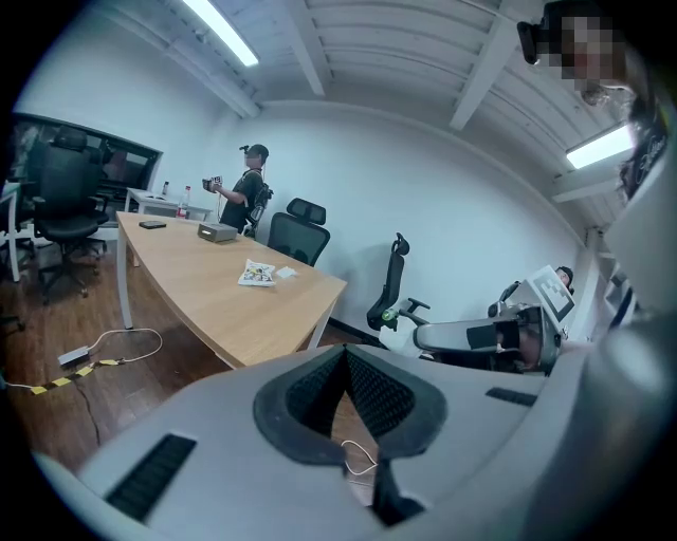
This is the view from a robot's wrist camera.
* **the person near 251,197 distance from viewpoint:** 1.360m
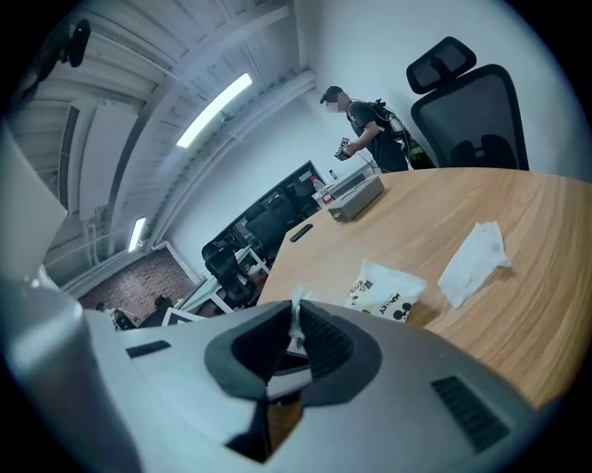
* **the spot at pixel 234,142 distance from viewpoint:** 2.117m
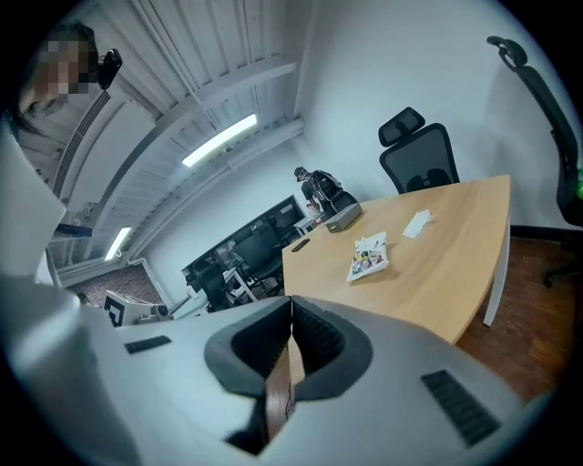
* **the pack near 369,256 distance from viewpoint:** 0.323m
